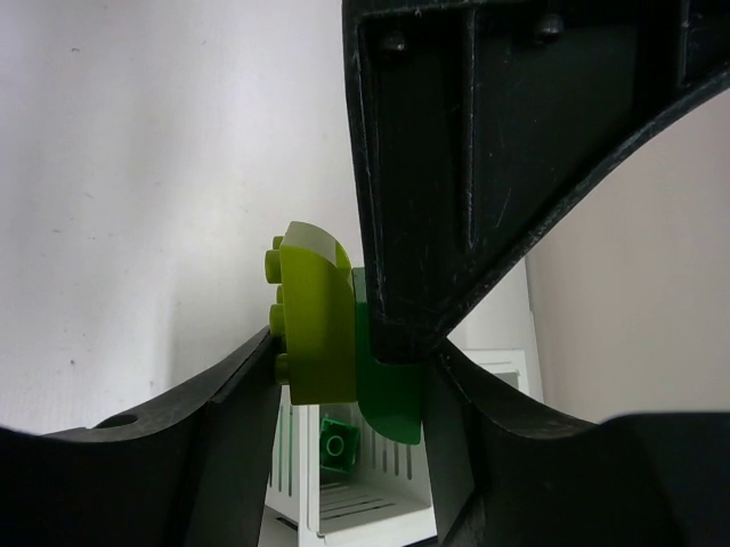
checking depth order, pixel column 75, row 414 or pixel column 550, row 45 nearer the camera? pixel column 550, row 45
Which object lies further away from the lens, pixel column 183, row 59 or pixel column 647, row 254? pixel column 647, row 254
Along the viewing direction, how far away is pixel column 504, row 409, in inches? 3.1 inches
What distance is pixel column 326, row 161 from the camera at, in inches? 16.8 inches
